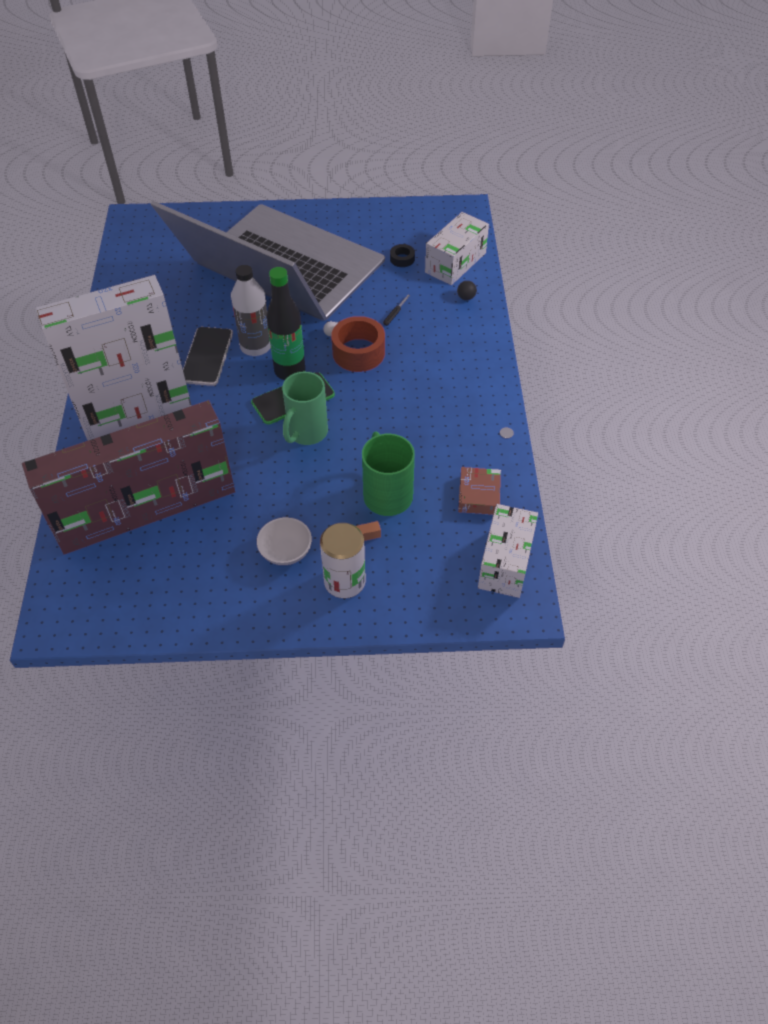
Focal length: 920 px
Could you figure out which of the spot at (91, 444) and the box near (456, 248) is farther away? Return JSON.
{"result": "box near (456, 248)"}
The spot at (82, 492) vs the spot at (745, 672): is the first one farther from the camera? Return JSON.
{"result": false}
For the spot at (216, 101) and the spot at (215, 492), whose distance to the camera is larger? Return JSON.
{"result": "spot at (216, 101)"}
Check whether the distance from the camera to the spot at (198, 634) exceeds 250 cm. Return JSON.
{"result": false}
If I'm looking through this camera, how far away is the bottle near (284, 327) in centimeters? Roughly is fine. Return JSON.
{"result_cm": 163}
Where along the depth axis is the spot at (108, 606), counting from the camera in centimeters? Roughly is fine. Return JSON.
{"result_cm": 145}
